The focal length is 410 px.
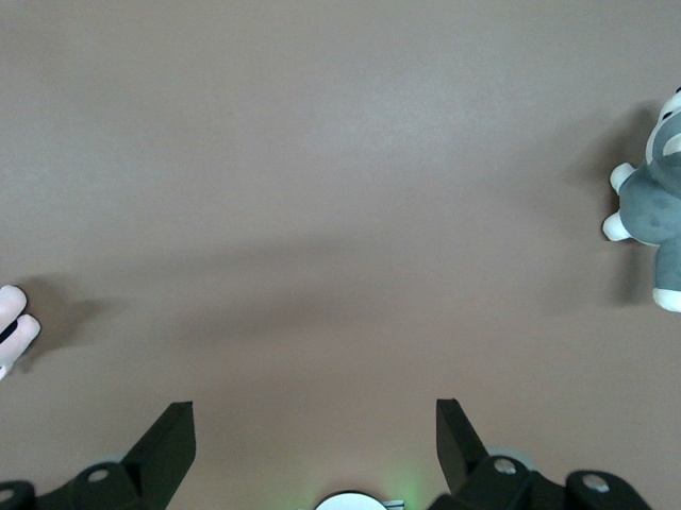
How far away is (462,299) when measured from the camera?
0.642m

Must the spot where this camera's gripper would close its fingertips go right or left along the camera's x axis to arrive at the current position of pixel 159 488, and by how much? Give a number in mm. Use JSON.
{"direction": "left", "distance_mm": 44}

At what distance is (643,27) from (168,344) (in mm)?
837

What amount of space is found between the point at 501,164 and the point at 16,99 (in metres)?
0.713

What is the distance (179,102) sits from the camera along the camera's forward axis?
1.941 ft

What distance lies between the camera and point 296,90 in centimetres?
58.6

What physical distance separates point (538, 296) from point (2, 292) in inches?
32.63

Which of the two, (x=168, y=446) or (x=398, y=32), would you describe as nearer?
(x=168, y=446)

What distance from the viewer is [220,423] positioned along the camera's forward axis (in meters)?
0.692

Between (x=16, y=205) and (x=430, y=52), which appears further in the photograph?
(x=16, y=205)

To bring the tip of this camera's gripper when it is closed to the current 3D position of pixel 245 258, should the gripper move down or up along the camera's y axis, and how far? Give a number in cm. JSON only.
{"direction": "up", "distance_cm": 5.7}

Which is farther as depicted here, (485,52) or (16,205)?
(16,205)

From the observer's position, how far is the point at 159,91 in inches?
23.18

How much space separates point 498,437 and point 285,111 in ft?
2.054

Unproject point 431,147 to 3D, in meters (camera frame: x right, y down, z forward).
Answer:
(0.128, -0.159, 0.598)

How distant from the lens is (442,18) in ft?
1.844

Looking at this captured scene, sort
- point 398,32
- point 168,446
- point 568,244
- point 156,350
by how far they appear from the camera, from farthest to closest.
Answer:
1. point 156,350
2. point 568,244
3. point 398,32
4. point 168,446

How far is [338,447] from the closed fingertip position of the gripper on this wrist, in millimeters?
597

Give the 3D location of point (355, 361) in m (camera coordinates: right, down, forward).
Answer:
(0.021, 0.170, 0.665)

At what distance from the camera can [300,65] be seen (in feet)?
1.898

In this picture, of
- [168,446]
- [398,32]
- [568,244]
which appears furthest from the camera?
[568,244]

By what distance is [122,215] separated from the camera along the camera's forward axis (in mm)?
626

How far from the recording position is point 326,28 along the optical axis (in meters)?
0.568

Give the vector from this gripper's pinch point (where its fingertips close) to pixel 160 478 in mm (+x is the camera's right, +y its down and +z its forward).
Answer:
(-44, 6, -43)

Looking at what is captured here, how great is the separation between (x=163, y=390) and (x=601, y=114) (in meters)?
0.800

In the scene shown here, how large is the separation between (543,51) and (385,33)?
22.1 centimetres

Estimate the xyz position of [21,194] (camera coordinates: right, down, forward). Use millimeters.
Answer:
(-490, -94, 622)
